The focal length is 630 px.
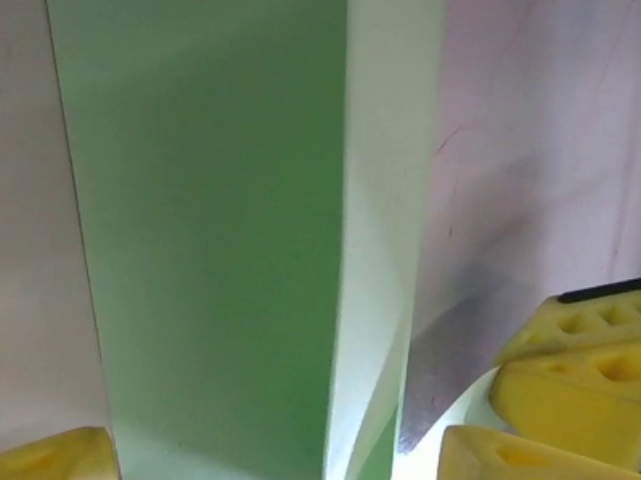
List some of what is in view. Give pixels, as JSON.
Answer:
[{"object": "paper", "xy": [217, 209]}]

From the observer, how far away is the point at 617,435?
160 mm

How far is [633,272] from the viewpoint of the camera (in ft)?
1.711

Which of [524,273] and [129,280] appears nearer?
[129,280]

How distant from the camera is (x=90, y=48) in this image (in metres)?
0.082

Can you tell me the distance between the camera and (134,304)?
99 mm

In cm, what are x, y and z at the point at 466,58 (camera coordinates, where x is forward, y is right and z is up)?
(18.3, 4.2, 5.2)

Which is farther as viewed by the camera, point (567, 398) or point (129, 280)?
point (567, 398)

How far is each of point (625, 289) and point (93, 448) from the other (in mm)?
175

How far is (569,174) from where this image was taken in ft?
0.986

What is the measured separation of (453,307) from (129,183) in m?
0.167

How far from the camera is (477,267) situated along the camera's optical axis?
24.2 cm

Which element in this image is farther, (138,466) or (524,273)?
(524,273)

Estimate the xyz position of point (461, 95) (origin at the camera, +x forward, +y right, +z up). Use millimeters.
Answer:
(188, 41, 42)

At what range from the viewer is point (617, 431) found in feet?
0.526

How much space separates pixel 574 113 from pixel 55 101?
24.5 centimetres

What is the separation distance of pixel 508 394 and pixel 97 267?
12.0cm

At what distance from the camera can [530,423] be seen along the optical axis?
0.567 ft
